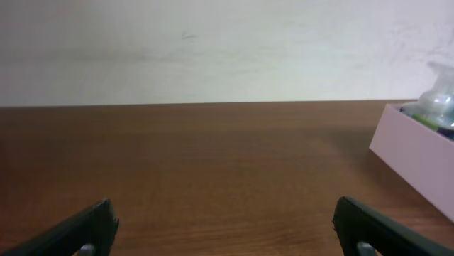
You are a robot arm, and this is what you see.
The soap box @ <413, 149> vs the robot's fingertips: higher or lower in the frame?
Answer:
higher
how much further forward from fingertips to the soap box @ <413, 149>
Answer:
about 230 millimeters
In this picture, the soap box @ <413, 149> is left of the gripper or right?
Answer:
right
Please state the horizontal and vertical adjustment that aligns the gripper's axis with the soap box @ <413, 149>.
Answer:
right by 286 millimeters, then down by 110 millimeters
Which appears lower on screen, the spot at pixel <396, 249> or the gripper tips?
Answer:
the spot at pixel <396, 249>
